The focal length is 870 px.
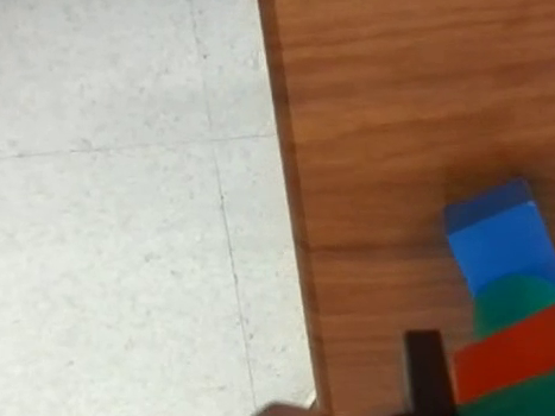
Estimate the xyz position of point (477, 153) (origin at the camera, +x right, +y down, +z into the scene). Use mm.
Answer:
(64, -18, 278)

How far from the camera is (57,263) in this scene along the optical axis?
1136mm

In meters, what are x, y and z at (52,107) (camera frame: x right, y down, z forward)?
(-0.259, -0.115, 1.083)

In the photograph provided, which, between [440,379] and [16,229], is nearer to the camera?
[440,379]

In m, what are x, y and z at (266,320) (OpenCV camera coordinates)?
(-0.013, 0.143, 1.106)

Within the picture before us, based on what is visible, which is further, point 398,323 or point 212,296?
point 212,296

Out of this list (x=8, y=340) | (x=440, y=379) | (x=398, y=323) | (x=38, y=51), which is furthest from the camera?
(x=8, y=340)

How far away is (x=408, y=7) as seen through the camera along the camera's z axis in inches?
10.64

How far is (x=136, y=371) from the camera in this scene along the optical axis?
116.0 centimetres

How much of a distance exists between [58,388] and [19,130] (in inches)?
13.49

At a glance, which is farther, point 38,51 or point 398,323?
point 38,51

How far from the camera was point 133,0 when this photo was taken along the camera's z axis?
1.034 meters

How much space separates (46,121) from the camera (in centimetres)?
108.8

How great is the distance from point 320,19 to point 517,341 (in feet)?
0.424

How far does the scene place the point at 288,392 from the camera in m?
1.130

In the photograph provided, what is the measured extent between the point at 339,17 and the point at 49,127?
2.838 feet

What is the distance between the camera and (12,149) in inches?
43.53

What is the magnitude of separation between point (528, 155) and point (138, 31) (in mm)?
821

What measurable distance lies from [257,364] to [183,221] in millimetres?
206

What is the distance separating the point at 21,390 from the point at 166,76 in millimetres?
474

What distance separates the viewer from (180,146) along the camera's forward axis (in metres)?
1.066

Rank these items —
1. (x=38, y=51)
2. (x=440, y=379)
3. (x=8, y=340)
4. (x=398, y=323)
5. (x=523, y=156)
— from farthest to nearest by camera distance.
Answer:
(x=8, y=340) → (x=38, y=51) → (x=398, y=323) → (x=523, y=156) → (x=440, y=379)

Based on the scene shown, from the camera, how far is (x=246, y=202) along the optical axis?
42.12 inches
